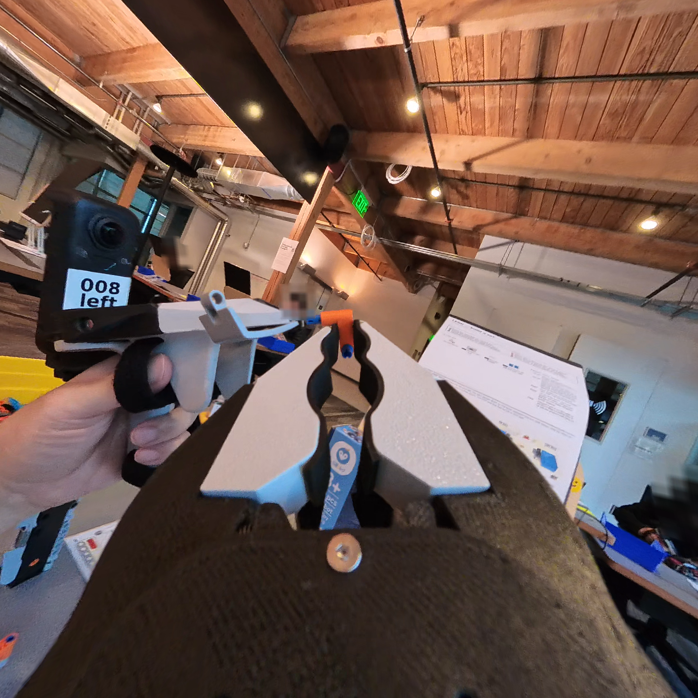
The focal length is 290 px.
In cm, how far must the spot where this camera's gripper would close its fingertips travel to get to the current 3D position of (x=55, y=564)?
43.3

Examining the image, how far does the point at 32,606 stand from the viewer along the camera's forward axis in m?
0.276

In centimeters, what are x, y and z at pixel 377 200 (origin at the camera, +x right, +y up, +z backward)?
(45.9, 238.5, -471.5)

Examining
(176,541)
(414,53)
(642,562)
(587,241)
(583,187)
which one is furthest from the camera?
(587,241)

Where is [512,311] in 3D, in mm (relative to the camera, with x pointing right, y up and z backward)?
(2404, 548, -4307)

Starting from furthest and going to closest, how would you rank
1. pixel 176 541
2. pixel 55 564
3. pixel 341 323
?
pixel 55 564 → pixel 341 323 → pixel 176 541

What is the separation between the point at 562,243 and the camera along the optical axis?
11.809 ft

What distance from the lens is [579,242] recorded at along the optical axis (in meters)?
3.518

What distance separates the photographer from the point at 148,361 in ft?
0.499

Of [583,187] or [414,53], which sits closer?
[414,53]

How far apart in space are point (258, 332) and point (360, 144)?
13.997 ft

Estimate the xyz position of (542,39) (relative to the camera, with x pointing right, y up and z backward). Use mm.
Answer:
(1319, 2107, -1995)

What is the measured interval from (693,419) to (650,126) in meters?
3.212

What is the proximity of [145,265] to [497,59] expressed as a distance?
14.226 feet

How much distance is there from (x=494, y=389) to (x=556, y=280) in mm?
4262

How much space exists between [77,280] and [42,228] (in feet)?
6.450

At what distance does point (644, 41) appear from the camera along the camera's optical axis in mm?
1788

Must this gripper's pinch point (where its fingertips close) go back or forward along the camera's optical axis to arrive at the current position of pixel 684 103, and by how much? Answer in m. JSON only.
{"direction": "forward", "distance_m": 1.834}

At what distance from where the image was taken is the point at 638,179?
2329 mm

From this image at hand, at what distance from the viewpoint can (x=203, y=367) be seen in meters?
0.154

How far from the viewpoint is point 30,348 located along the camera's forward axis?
2.218 metres

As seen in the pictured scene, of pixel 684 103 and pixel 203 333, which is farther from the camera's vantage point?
pixel 684 103

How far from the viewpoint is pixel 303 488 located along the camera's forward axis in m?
0.071

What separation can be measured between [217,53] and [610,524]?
12.885 ft

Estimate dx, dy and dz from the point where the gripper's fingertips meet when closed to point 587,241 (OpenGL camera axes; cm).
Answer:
(283.7, 126.9, -333.1)

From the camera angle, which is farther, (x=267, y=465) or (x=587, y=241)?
(x=587, y=241)

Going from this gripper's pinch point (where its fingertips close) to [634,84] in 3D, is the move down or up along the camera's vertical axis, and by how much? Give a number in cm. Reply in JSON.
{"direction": "up", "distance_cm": 180.8}
